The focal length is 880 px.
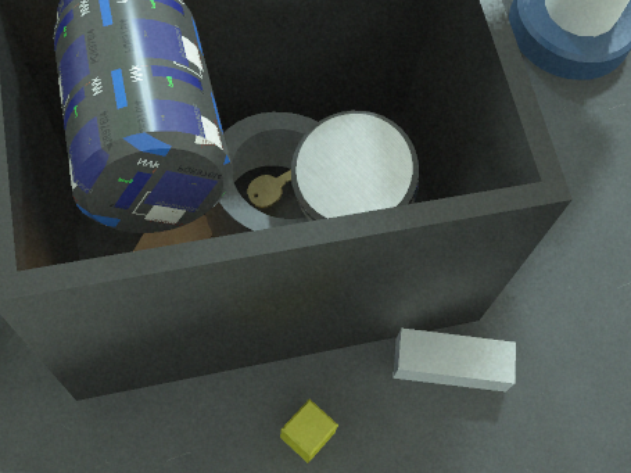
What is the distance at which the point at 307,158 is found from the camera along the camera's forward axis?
584 millimetres

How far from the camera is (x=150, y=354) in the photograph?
0.564 metres

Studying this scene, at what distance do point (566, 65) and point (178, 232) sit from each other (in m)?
0.357

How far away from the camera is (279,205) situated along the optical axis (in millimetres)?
694

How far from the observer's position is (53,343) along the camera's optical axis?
504 mm

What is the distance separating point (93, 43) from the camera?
1.531 feet

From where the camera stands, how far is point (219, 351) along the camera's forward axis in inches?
23.36

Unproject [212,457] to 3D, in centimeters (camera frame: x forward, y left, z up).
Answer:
(62.1, 7.1, -15.3)

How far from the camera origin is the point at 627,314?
0.680 m

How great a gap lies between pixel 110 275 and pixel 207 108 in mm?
100

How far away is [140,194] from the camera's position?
1.501ft

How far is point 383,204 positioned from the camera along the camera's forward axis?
570 millimetres

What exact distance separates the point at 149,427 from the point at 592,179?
404 mm

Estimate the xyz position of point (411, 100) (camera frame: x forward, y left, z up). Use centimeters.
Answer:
(70.2, -7.7, 10.9)

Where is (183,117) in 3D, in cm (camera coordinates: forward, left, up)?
(44.2, 6.6, 6.0)
